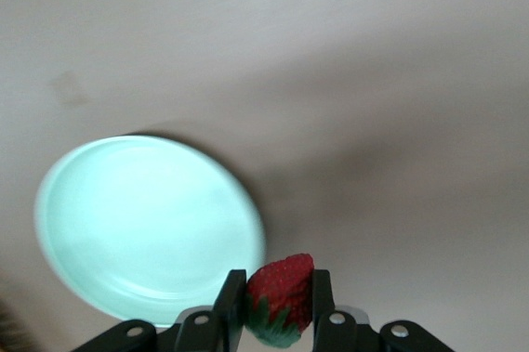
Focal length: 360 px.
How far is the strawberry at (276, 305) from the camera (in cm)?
14.2
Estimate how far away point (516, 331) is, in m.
0.369
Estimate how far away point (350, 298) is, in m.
0.364
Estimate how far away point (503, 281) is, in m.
0.350
